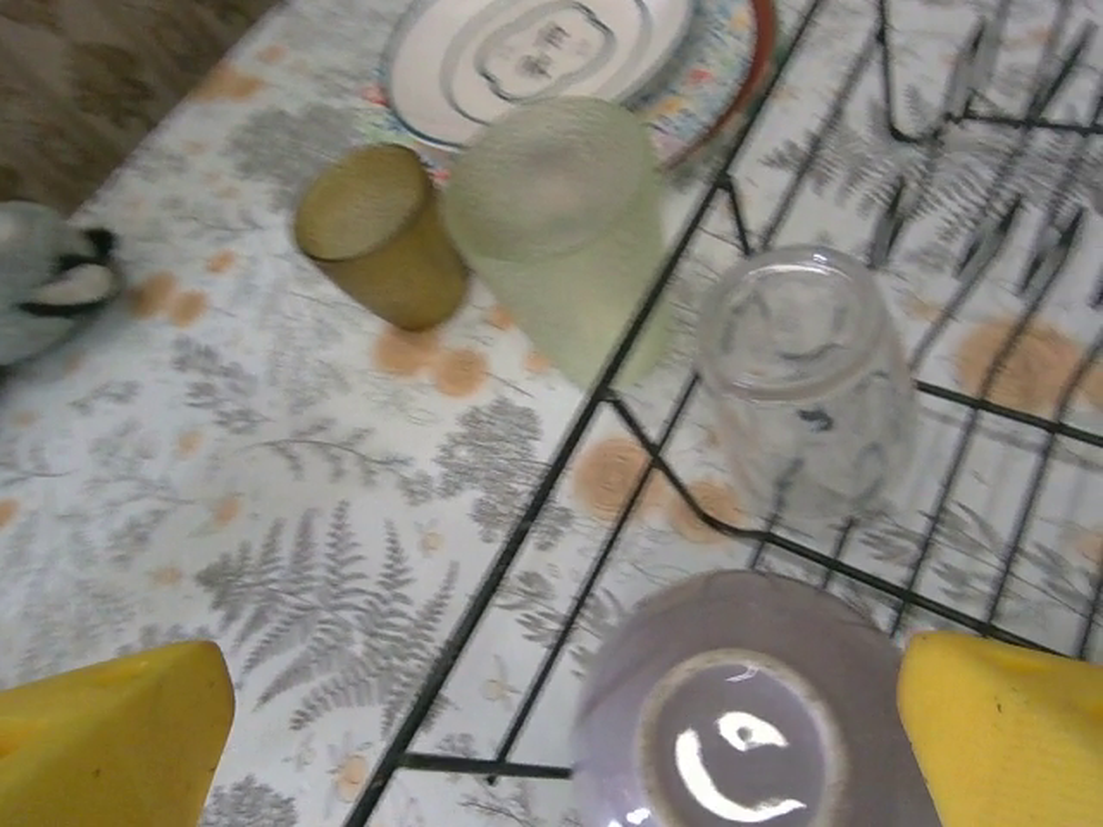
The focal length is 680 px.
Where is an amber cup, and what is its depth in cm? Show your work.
Location: (369, 228)
Endpoints: (338, 161), (421, 327)
Size in the image = sqrt((421 - 338)^2 + (327 - 161)^2) = 186 px
Actual size: about 9.2 cm
Depth = focal length * actual size / size in the image = 680 * 9.2 / 186 = 33.6 cm
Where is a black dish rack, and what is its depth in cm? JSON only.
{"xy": [1065, 43], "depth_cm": 34.1}
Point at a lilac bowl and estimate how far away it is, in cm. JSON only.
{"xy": [736, 705], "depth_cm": 17.2}
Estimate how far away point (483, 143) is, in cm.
25.7
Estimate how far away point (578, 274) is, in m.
0.230
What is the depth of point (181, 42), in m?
0.609
